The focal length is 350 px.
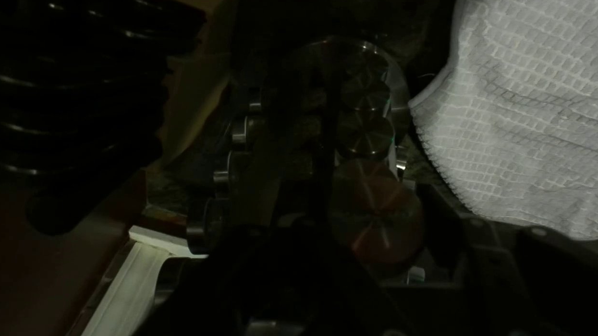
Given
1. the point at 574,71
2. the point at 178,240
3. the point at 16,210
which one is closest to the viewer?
the point at 16,210

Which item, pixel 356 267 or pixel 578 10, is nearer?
pixel 356 267

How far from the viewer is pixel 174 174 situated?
0.600 meters

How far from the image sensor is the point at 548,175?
0.486 metres

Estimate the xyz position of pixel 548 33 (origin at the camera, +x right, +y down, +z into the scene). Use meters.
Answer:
(0.261, -0.141, 0.366)

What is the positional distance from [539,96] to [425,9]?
17.4 cm

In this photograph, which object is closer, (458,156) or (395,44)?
(395,44)

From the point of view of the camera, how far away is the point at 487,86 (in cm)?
40.6

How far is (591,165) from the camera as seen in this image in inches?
18.33

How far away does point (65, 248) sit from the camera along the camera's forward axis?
431mm

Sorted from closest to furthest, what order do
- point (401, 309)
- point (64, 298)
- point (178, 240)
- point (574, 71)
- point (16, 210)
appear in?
point (401, 309) → point (16, 210) → point (574, 71) → point (64, 298) → point (178, 240)

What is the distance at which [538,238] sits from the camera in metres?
0.112

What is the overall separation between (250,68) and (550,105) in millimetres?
365

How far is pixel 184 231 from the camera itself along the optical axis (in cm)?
62.8

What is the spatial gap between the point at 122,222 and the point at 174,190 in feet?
0.311

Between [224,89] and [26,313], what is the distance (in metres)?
0.336

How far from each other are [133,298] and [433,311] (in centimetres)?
56.3

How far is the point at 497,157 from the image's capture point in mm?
471

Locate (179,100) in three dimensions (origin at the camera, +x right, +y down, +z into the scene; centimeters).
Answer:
(-9.1, -5.2, 27.1)

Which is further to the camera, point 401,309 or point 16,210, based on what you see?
point 16,210

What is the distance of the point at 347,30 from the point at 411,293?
35.7 centimetres

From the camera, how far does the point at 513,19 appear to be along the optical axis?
362mm

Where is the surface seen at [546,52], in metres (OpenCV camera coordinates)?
(0.268, -0.125, 0.378)
